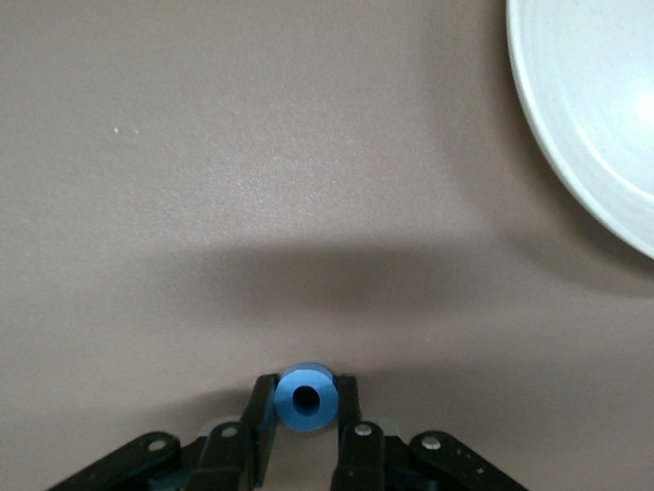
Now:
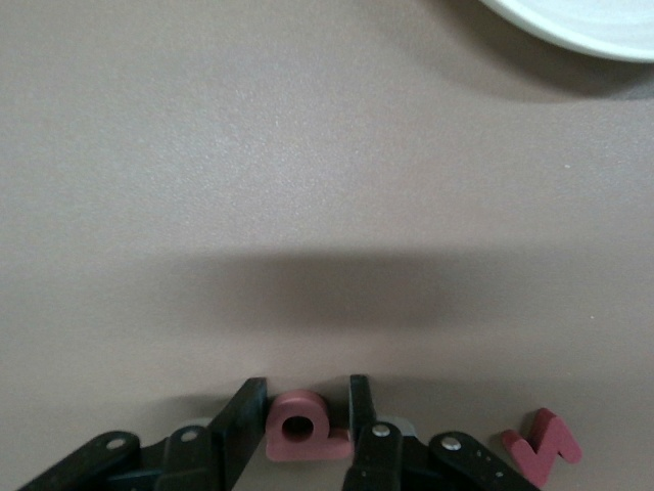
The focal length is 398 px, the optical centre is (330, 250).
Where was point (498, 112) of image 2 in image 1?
[625, 308]
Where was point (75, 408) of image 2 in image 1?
out of view
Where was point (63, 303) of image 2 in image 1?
out of view
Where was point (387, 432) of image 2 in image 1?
on the gripper
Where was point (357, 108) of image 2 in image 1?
[497, 319]
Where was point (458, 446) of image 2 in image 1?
on the gripper
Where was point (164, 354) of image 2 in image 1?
out of view
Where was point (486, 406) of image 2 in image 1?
out of view
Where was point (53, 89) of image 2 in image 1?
[224, 329]
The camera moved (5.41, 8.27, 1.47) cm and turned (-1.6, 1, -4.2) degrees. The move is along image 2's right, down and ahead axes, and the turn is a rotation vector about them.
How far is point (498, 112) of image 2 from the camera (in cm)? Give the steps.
Same point in image 1: (625, 308)
Lens distortion: small
Corrected for the turn = (625, 308) rotated by (1.6, -1, 4.2) degrees = (609, 317)
Shift in y = 317 - 112 = 205 px
Pixels from centre = 317 - 250 = 67 px
Depth = (focal length * move down - pixels from centre * move ahead) / shift = (398 * 8.27 - 67 * 1.47) / 205 = (3291.46 - 98.49) / 205 = 3192.97 / 205 = 15.6 cm
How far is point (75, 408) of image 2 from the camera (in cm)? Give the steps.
Same point in image 1: out of view, so can't triangulate
Estimated depth: about 15.2 cm
